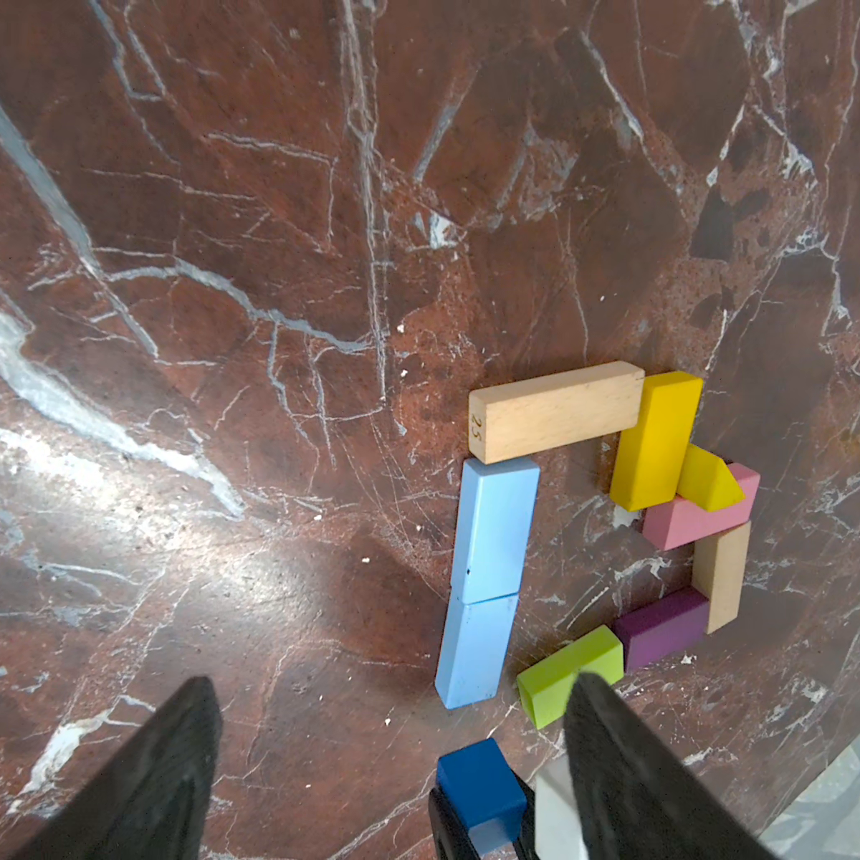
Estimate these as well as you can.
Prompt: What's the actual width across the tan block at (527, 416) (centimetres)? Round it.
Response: 3 centimetres.

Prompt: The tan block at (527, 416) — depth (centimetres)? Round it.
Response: 19 centimetres.

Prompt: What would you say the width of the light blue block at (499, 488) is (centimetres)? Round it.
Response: 3 centimetres.

